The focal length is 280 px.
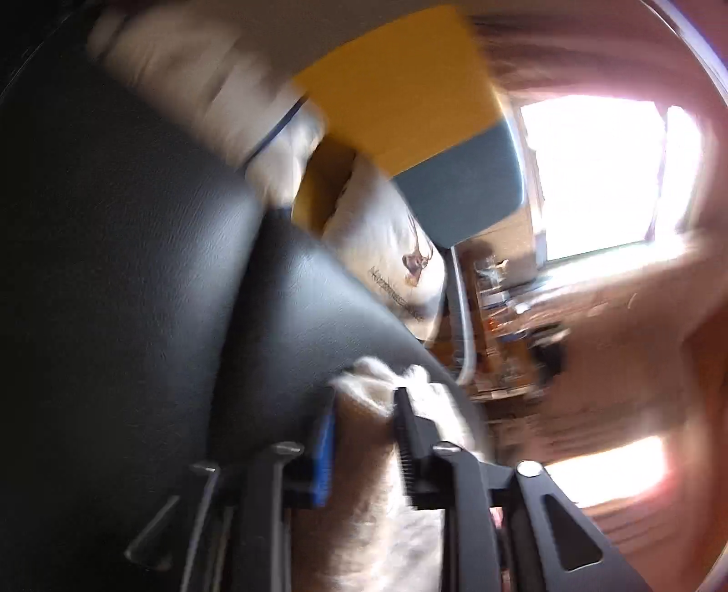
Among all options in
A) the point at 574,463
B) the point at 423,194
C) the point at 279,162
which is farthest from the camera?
the point at 574,463

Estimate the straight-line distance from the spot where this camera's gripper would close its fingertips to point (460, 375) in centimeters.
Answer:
70.4

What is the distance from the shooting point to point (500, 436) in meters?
2.231

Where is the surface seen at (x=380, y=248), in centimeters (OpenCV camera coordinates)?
(3.4, -14.4, 57.0)

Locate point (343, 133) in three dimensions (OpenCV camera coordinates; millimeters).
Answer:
(-41, -365, 471)

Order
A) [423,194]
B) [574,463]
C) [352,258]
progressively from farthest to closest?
[574,463] → [423,194] → [352,258]

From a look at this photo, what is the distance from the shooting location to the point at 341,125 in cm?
45.1

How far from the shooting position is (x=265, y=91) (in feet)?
1.064

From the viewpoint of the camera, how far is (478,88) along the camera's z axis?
40.1 centimetres

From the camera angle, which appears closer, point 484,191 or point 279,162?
point 279,162

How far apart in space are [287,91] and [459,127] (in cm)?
37.3

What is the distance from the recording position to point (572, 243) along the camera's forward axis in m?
1.220

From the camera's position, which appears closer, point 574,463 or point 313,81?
point 313,81

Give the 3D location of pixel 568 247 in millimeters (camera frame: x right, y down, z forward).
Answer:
(1150, -402, 1244)

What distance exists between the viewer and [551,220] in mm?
1087

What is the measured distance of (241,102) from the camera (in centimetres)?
28.5

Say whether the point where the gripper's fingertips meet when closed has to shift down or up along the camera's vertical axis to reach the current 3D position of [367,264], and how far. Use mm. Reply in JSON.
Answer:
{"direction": "up", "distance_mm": 142}

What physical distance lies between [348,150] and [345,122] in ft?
0.234

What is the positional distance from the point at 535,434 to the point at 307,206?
2.657 meters

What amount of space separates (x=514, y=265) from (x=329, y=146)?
1185 millimetres

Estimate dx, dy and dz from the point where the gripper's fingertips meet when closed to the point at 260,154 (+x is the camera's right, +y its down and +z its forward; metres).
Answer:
(-0.139, -0.257, 0.186)

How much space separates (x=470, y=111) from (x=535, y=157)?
1.871 feet

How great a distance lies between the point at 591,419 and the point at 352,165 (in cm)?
282.8

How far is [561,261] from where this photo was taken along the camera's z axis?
132.8cm

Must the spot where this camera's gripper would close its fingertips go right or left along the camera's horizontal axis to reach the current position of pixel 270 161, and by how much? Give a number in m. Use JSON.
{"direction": "left", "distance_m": 0.129}

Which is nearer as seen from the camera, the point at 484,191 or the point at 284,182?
the point at 284,182

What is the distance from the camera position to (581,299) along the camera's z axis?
4.016 ft
